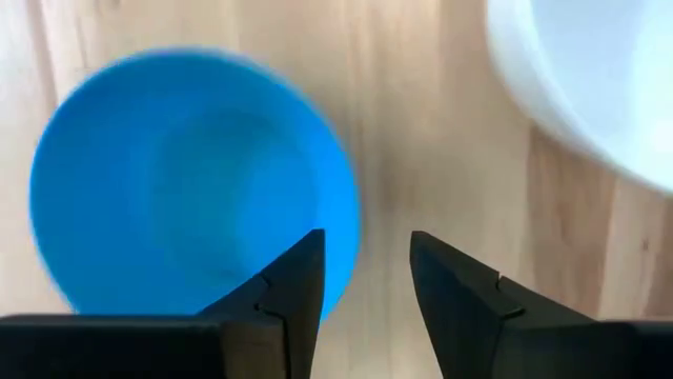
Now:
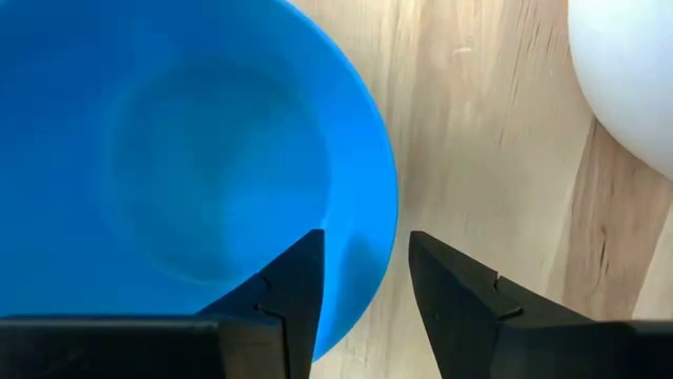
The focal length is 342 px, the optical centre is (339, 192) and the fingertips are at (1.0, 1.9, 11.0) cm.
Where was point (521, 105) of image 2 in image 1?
[467, 115]
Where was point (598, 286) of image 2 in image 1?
[566, 261]
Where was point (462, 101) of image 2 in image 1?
[418, 118]
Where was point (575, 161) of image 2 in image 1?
[523, 155]
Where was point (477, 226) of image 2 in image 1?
[448, 216]
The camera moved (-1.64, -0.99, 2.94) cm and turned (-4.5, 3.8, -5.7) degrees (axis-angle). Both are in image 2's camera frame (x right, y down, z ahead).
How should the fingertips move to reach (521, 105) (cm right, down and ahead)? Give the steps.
In image 1: (467, 115)
Lens distortion: small
Corrected for the turn = (467, 115) rotated by (4.5, -3.8, 5.7) degrees = (452, 100)
Shift in x = 452 - 521 = -69 px
Pixels from centre = 452 - 339 = 113 px
Depth = (focal length * move right - pixels from centre * move ahead) / shift = (342 * (-1.64) - 113 * 2.94) / (-69) = (-560.88 - 332.22) / (-69) = -893.1 / (-69) = 12.9 cm
Right of the camera = (x - centre x) * depth / focal length = (521 - 339) * 12.9 / 342 = 6.9 cm
Down from the camera = (y - centre y) * depth / focal length = (105 - 192) * 12.9 / 342 = -3.3 cm
From the fingertips = (right, down, depth) - fingertips = (6.9, -3.3, 12.9) - (1.0, 1.9, 11.0) = (5.9, -5.2, 1.9) cm
Is that point where the fingertips would close? no
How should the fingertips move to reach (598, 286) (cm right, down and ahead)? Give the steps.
In image 1: (566, 261)
Lens distortion: small
Corrected for the turn = (566, 261) rotated by (4.5, -3.8, 5.7) degrees = (526, 251)
Shift in x = 526 - 598 = -72 px
Pixels from centre = 526 - 339 = 187 px
Depth = (focal length * move right - pixels from centre * move ahead) / shift = (342 * (-1.64) - 187 * 2.94) / (-72) = (-560.88 - 549.78) / (-72) = -1110.66 / (-72) = 15.4 cm
Right of the camera ~ 11.9 cm
Down from the camera ~ 4.3 cm
From the fingertips = (right, down, depth) - fingertips = (11.9, 4.3, 15.4) - (1.0, 1.9, 11.0) = (10.9, 2.4, 4.4) cm
Is that point where the fingertips would close? no
